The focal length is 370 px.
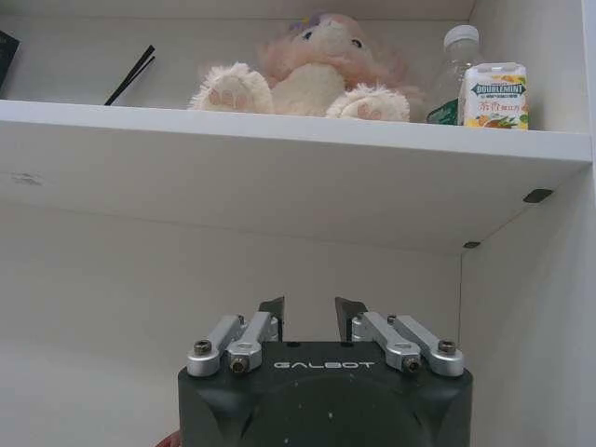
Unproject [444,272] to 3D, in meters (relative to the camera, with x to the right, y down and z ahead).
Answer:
(0.172, 0.052, 0.416)

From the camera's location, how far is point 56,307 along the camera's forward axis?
0.465 meters

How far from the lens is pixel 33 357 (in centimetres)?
45.0

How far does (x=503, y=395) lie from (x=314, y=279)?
0.709 ft

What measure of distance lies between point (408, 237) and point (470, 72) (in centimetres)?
16.8

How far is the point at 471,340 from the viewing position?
0.354m

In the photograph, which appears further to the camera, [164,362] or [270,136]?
[164,362]

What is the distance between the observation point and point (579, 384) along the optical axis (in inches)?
7.43

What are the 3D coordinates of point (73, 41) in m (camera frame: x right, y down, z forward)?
(-0.363, -0.305, 0.594)

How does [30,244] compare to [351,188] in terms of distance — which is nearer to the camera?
[351,188]

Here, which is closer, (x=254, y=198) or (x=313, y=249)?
(x=254, y=198)

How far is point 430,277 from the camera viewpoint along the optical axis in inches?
16.38

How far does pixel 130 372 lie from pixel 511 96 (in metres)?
0.468

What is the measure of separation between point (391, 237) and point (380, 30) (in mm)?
324

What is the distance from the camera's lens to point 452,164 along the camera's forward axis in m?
0.222

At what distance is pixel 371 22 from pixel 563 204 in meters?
0.423

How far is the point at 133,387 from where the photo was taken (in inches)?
16.63

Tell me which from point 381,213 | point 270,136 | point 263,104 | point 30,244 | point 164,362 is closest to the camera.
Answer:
point 270,136

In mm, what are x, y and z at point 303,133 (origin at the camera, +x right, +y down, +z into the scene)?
(5, -57, 224)

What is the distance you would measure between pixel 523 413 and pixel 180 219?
0.388 meters

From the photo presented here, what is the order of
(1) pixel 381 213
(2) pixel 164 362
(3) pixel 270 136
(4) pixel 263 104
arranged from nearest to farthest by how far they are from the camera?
(3) pixel 270 136 < (4) pixel 263 104 < (1) pixel 381 213 < (2) pixel 164 362

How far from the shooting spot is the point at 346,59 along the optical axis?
39.7 cm

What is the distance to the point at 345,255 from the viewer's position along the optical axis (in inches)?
17.11
